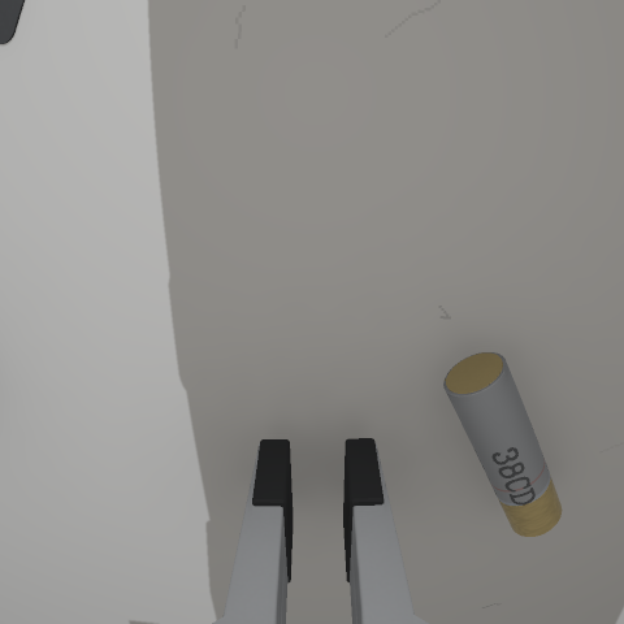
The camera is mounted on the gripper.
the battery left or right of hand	Right
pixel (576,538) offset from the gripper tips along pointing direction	0.5 cm
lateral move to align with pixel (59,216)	Left 5.4 cm
